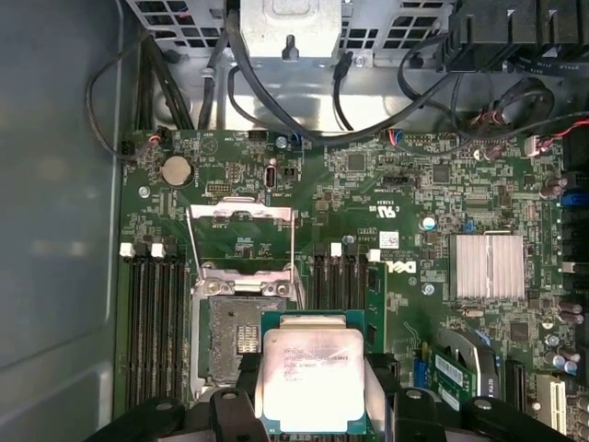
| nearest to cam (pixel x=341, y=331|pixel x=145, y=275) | pixel x=341, y=331 |
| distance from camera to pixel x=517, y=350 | 24.1cm |
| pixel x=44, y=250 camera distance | 18.1cm |
